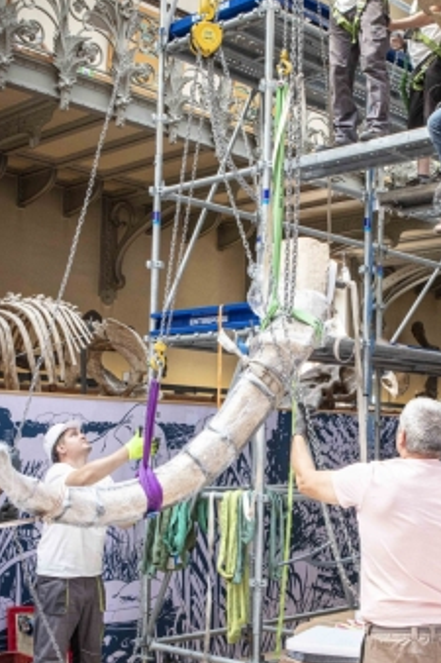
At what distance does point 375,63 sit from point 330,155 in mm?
689

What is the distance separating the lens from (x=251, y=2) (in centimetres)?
687

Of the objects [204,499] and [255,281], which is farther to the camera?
[204,499]

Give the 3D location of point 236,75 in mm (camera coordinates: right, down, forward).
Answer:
(137, -2142, 8227)

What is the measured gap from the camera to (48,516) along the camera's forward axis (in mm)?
2824

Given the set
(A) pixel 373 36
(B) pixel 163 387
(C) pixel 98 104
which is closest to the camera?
(A) pixel 373 36

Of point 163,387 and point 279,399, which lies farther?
point 163,387

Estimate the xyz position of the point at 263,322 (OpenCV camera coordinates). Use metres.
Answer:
(0.16, -0.03, 3.61)

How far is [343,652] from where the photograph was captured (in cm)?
535

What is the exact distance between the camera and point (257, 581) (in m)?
6.82

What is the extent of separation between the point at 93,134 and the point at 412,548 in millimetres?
10817

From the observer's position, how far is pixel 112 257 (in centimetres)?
1617

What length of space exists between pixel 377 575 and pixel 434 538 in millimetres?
282

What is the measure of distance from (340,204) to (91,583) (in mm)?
10759

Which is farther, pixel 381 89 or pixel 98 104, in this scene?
pixel 98 104

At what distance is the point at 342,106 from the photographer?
22.4ft

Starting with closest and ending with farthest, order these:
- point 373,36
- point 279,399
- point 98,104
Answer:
point 279,399 → point 373,36 → point 98,104

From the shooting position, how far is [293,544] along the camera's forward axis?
9.16 m

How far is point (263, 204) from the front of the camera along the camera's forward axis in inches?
201

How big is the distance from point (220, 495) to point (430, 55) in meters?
3.80

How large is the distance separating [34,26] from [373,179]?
531cm

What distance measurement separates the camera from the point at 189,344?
778 cm

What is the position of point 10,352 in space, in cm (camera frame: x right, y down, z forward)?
(-182, 18, 850)
